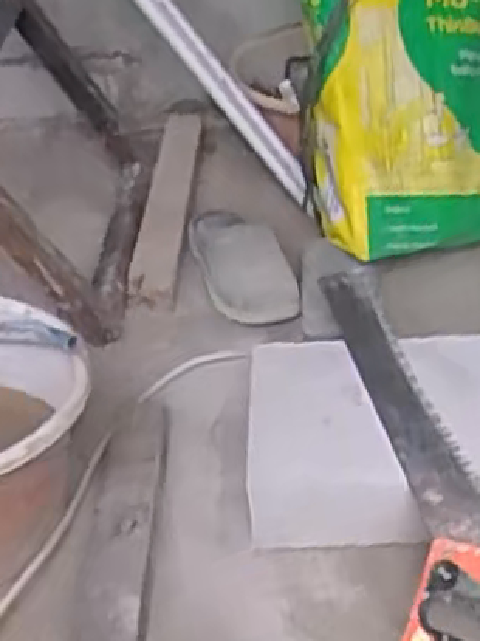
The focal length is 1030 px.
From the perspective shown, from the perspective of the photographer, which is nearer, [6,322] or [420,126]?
[6,322]

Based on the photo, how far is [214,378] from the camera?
123.9cm

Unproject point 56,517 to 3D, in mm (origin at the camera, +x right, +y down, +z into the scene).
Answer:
(-183, 198, 1055)

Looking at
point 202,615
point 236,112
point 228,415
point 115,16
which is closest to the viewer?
point 202,615

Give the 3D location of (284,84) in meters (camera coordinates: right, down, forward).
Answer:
(0.066, -0.350, 1.529)

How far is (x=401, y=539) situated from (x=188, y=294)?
0.48m

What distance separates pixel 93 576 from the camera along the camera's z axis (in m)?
1.00

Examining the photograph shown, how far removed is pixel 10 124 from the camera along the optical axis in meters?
1.75

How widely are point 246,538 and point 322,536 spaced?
3.07 inches

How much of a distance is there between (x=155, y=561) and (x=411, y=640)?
311mm

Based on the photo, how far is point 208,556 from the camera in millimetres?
1043

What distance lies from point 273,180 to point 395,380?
0.47 m

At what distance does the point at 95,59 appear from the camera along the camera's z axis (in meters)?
1.67

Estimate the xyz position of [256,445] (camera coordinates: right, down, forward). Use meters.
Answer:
(0.017, 0.129, 1.074)

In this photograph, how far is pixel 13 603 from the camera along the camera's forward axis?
101.3 centimetres

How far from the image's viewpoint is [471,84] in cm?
127.7

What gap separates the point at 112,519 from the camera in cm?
104.3

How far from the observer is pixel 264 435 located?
3.522 feet

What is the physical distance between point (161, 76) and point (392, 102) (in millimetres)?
490

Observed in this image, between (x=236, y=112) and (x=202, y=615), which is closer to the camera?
(x=202, y=615)

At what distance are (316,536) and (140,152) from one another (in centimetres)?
77.0

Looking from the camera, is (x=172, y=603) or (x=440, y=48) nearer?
(x=172, y=603)

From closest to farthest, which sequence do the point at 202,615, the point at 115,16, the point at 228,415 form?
the point at 202,615 → the point at 228,415 → the point at 115,16
